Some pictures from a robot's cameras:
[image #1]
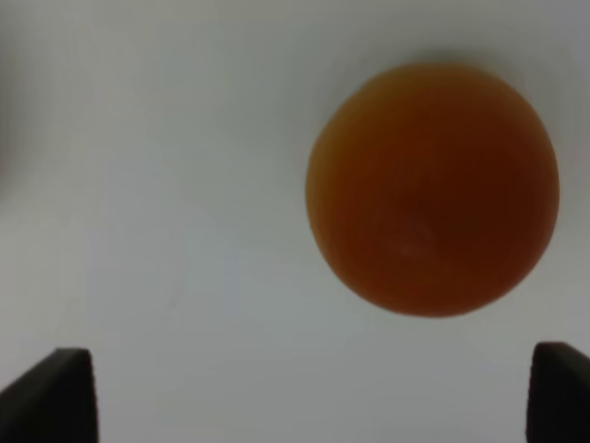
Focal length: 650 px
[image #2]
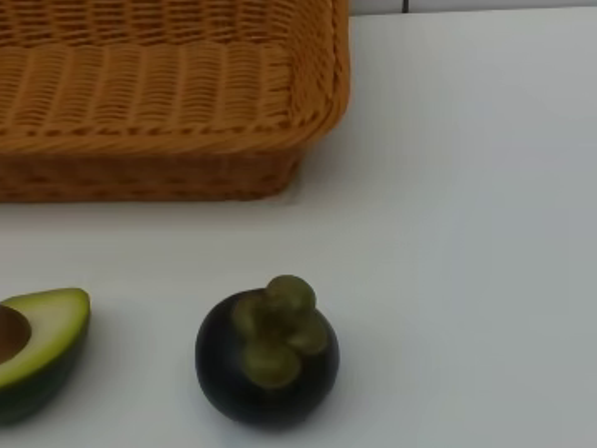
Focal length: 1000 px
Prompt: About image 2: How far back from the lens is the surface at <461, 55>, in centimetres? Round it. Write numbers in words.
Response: sixty-six centimetres

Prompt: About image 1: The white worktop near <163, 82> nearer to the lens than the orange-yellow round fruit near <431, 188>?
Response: no

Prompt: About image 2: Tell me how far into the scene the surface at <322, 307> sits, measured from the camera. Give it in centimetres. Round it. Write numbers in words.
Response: fifty centimetres

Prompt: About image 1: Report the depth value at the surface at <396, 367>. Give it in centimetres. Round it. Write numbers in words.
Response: twenty-three centimetres

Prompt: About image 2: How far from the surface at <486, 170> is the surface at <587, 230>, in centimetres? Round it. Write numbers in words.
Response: seven centimetres

